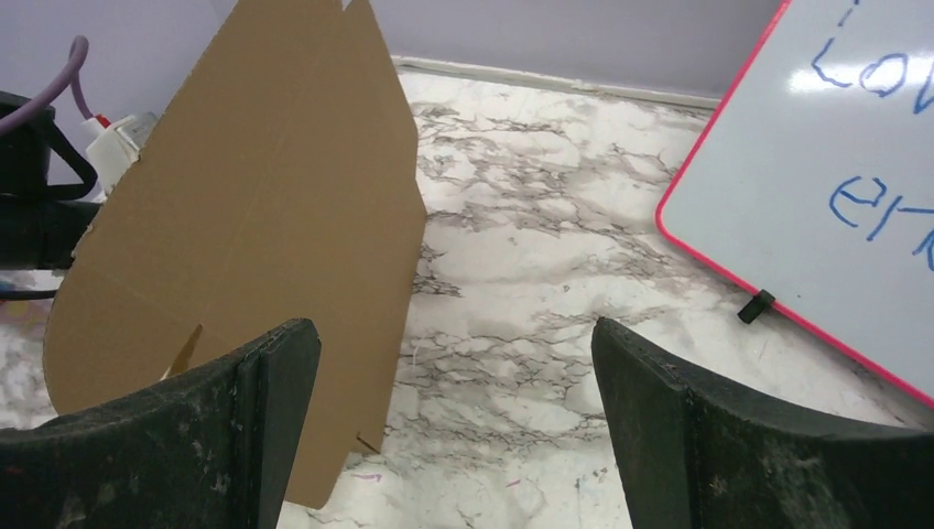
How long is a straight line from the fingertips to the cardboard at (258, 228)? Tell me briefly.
Close to 135 millimetres.
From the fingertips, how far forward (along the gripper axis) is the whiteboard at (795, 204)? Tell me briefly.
Estimated 207 millimetres.
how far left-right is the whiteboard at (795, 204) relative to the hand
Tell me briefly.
Around 272 millimetres to the right.
